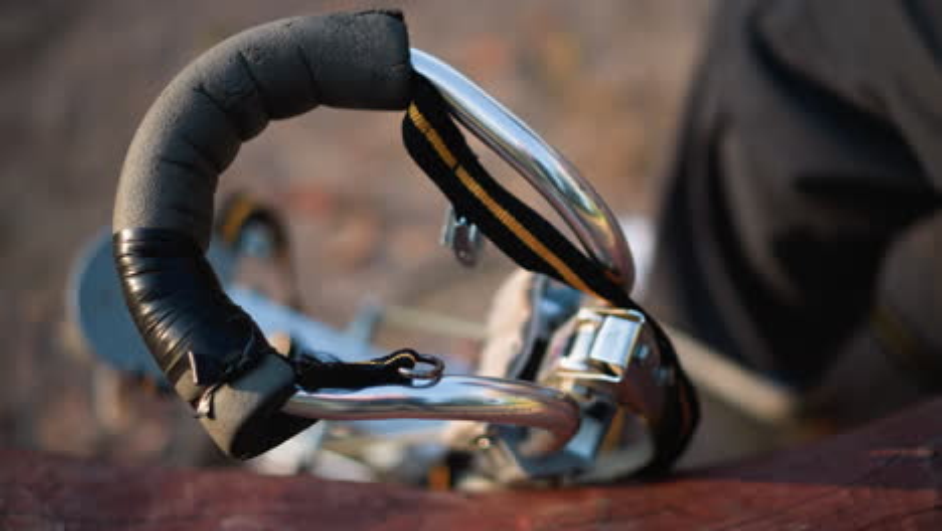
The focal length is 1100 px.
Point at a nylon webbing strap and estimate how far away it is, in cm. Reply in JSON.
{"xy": [532, 246], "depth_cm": 51.6}
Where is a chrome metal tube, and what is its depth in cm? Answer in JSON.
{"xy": [451, 405], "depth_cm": 49.2}
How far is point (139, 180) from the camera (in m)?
0.47
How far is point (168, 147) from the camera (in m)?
0.47
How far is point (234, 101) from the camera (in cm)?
48.6
